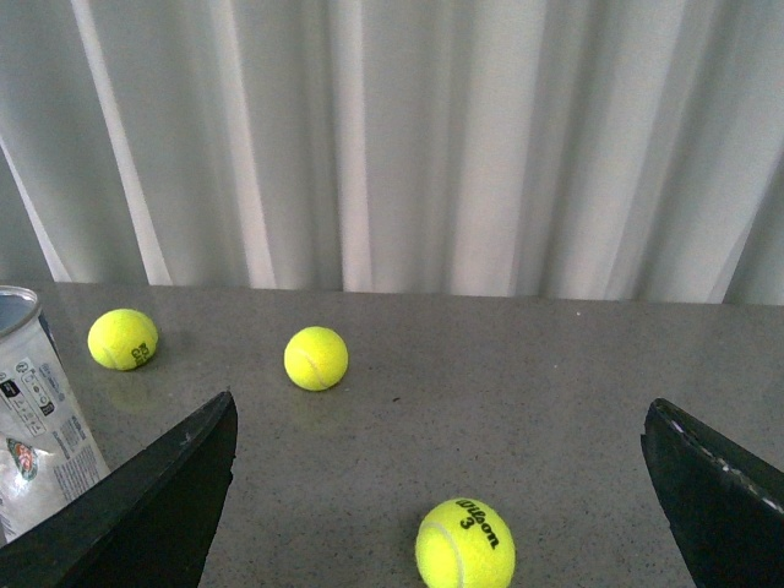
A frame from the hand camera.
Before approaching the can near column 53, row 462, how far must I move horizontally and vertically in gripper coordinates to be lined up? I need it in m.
left: 0.208; down: 0.156

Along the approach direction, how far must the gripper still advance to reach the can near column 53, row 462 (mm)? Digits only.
122

